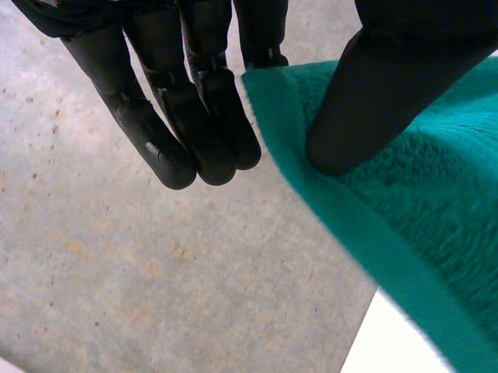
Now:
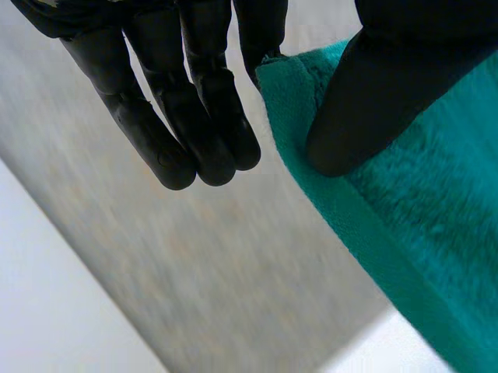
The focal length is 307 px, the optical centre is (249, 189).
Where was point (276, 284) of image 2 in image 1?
[254, 315]
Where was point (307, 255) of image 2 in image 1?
[273, 272]
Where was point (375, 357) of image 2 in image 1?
[377, 350]
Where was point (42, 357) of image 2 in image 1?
out of view
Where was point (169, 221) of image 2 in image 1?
[119, 295]
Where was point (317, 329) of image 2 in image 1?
[313, 345]
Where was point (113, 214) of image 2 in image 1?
[55, 311]
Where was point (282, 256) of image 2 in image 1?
[248, 284]
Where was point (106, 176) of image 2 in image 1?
[36, 273]
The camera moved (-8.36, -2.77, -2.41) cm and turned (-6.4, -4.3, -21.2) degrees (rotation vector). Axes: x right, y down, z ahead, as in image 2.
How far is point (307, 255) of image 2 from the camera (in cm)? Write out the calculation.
Same point in image 1: (273, 272)
Lens distortion: small
With the camera's turn undone = (273, 272) rotated by (6.4, 4.3, 21.2) degrees = (270, 244)
Disparity in x = 270 - 307 = -37 px
Pixels from centre = 270 - 249 = 21 px
Depth = (focal length × move right - pixels from centre × move ahead) / disparity = (307 × (-8.36) - 21 × (-2.41)) / (-37) = (-2566.52 - (-50.61)) / (-37) = -2515.91 / (-37) = 68.0 cm
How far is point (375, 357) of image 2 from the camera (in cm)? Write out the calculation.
Same point in image 1: (377, 350)
Lens distortion: small
With the camera's turn undone = (377, 350) rotated by (6.4, 4.3, 21.2) degrees = (336, 350)
Disparity in x = 336 - 375 = -39 px
Pixels from centre = 336 - 249 = 87 px
Depth = (focal length × move right - pixels from centre × move ahead) / disparity = (307 × (-8.36) - 87 × (-2.41)) / (-39) = (-2566.52 - (-209.67)) / (-39) = -2356.85 / (-39) = 60.4 cm
